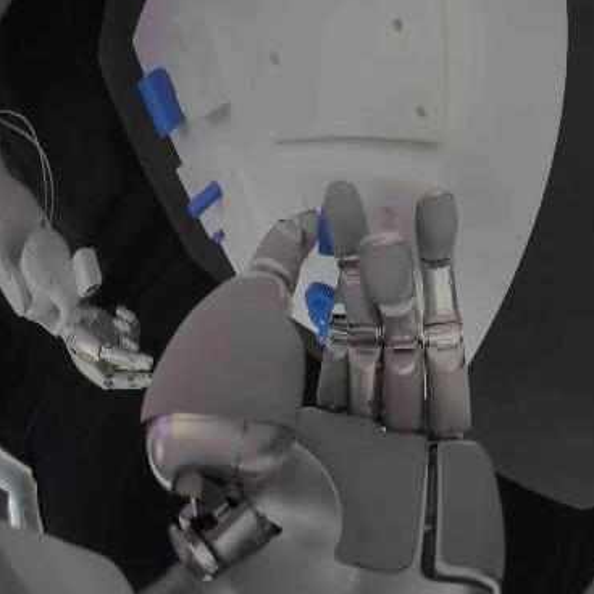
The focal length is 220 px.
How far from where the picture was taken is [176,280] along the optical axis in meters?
1.138

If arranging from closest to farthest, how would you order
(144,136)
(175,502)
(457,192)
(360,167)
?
1. (457,192)
2. (360,167)
3. (144,136)
4. (175,502)

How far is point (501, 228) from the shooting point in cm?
8.1

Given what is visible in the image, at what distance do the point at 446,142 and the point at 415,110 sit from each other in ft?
0.064

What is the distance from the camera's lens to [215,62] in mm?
126

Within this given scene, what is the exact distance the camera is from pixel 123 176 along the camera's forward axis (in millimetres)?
788

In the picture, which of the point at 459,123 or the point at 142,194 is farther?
the point at 142,194

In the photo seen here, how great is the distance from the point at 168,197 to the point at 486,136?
0.597 meters

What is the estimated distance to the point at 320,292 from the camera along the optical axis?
22.8cm

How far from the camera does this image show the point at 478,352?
5.63 inches

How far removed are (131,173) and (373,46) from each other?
3.706 feet

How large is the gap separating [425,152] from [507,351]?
13.6 centimetres

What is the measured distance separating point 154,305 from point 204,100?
3.860ft

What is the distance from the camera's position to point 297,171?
0.152m

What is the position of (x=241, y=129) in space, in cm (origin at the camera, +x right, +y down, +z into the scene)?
(-4.8, -11.0, 16.1)

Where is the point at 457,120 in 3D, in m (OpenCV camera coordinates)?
(0.069, -0.061, 0.068)

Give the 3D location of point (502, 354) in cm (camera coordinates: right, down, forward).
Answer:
(15.8, 3.8, 12.4)

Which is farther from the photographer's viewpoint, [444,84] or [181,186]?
[181,186]

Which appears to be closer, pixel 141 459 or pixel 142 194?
pixel 141 459

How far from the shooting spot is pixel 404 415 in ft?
0.266

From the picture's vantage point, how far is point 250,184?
20.1cm

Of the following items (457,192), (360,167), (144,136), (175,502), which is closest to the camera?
(457,192)

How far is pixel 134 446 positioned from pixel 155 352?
13.73 inches
